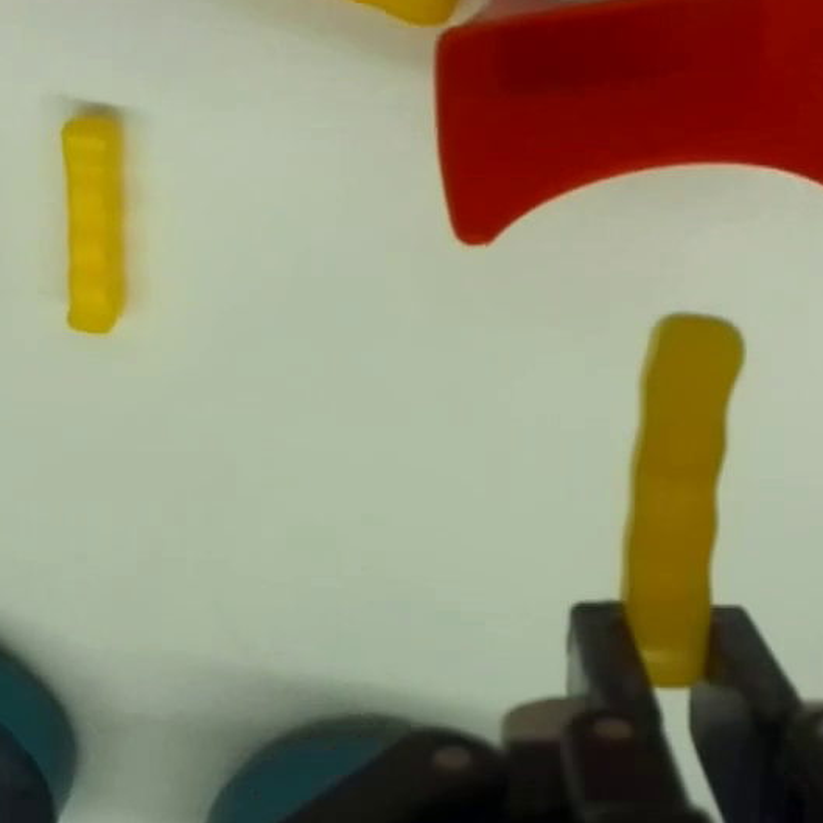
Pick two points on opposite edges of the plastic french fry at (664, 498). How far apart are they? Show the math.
Actual span ~ 1.2 cm
Opposite edges: (630, 495), (717, 505)
Apparent span = sqrt((717 - 630)**2 + (505 - 495)**2) = 88 px
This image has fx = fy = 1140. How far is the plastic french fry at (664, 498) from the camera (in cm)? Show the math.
Depth = focal length * actual span / apparent span = 1140 * 1.2 / 88 = 15.5 cm
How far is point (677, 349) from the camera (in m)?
0.154
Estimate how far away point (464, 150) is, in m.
0.200
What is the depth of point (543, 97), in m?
0.198
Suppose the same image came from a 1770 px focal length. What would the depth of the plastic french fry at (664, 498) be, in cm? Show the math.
Depth = focal length * actual span / apparent span = 1770 * 1.2 / 88 = 24.1 cm
